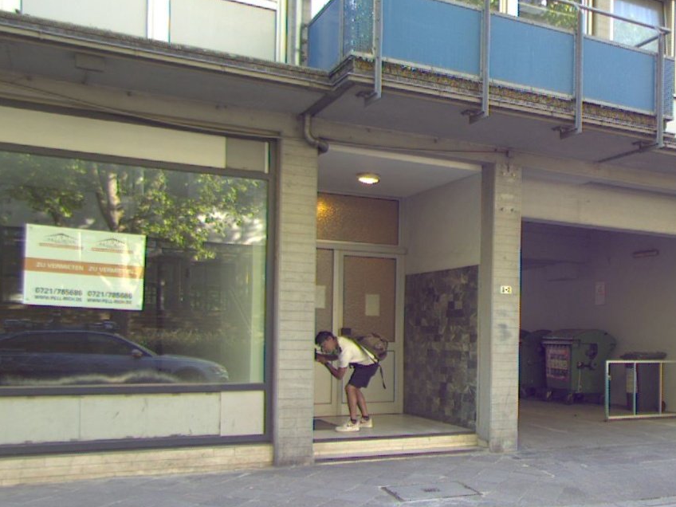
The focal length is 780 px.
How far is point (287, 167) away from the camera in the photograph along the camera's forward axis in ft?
28.0

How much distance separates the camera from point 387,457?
338 inches

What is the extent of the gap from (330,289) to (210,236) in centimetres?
181

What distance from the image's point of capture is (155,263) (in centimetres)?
1735

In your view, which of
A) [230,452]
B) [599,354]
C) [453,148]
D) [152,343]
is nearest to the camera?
[230,452]

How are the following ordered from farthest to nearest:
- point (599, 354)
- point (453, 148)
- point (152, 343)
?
point (152, 343)
point (599, 354)
point (453, 148)

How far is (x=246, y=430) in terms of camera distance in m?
8.25

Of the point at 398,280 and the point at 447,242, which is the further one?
the point at 398,280

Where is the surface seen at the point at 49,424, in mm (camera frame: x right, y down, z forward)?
(-2601, 1535, 7771)

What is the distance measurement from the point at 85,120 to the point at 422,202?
15.1 feet

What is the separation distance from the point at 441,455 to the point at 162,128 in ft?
14.2

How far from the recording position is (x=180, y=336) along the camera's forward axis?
1358cm

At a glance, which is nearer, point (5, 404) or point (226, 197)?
point (5, 404)

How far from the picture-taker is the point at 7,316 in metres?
20.7

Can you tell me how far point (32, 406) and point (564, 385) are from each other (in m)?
9.92

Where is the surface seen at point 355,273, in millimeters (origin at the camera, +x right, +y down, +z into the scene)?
(285, 270, 11411)

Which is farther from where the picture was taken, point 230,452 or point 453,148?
point 453,148

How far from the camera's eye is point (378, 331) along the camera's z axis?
972 centimetres

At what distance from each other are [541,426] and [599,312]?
5818 millimetres

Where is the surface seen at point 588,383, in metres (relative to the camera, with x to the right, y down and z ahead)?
(4.84, 2.42, 14.59)

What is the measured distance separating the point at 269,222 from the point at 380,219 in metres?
3.72

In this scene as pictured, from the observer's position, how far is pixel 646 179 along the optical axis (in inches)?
402

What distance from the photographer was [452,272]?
10121 millimetres
